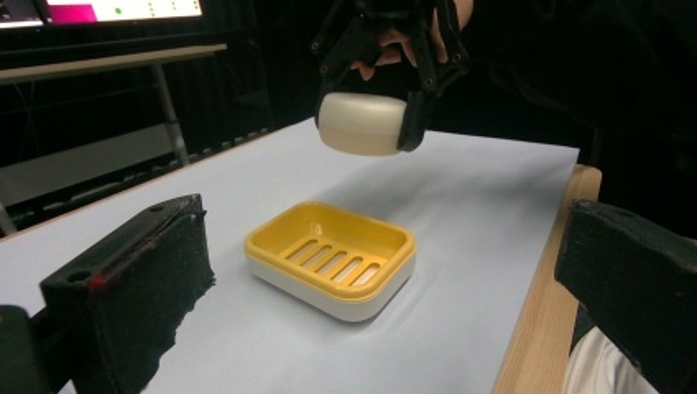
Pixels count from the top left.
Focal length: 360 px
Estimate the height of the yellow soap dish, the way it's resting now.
3.6cm

